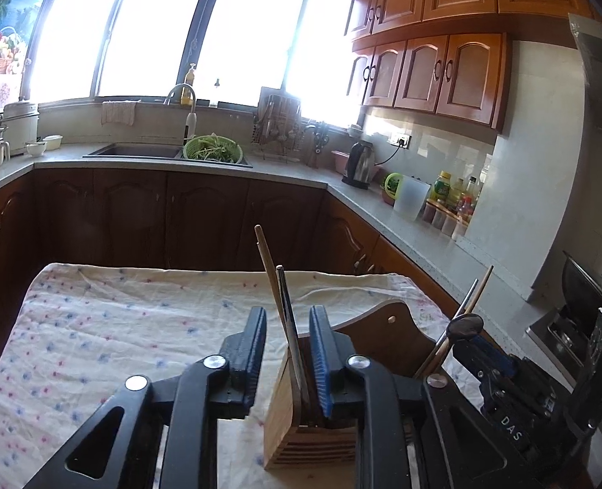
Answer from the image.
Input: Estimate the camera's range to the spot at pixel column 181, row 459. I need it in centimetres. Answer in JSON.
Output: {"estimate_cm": 3.9}
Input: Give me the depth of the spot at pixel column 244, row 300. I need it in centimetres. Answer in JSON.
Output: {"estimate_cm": 40.4}
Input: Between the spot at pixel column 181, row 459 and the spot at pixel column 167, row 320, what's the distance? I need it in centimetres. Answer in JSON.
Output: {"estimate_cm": 33.4}
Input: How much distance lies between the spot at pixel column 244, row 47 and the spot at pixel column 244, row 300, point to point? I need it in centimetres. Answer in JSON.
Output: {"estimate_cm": 171.6}
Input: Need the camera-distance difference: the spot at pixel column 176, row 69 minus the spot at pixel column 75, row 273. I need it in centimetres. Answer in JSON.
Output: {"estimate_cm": 96.8}
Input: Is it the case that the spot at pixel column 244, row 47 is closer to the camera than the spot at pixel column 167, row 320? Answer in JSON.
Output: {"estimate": false}
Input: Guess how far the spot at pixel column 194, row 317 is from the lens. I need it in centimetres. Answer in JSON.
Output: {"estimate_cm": 34.6}
